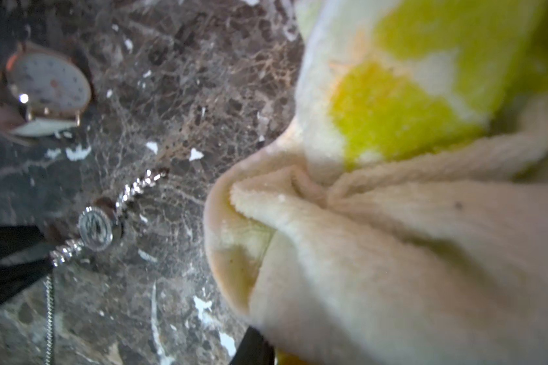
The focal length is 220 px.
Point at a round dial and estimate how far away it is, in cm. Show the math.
Position in the image: (50, 84)
Endpoints: (43, 108), (55, 55)
Apparent size = √((55 − 43)² + (108 − 55)²) = 54 px
Actual size ≈ 2.9 cm
Depth = focal length × actual size / apparent size = 220 × 2.9 / 54 = 11.8 cm
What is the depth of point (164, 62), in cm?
11.7
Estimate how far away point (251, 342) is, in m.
0.065
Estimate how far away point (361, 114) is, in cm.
6.2
